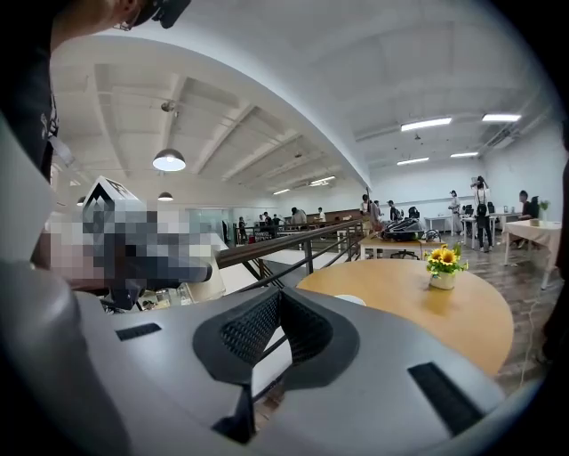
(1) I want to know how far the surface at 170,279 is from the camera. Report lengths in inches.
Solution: Around 4.4 inches.
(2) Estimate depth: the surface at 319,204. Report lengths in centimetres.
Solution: 653.8 centimetres, roughly.
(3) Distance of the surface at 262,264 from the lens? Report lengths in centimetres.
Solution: Close to 570.4 centimetres.
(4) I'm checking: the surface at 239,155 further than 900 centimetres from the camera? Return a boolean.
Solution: false
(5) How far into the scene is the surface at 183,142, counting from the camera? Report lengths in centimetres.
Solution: I'd say 313.3 centimetres.
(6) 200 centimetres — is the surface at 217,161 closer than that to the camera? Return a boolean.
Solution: false
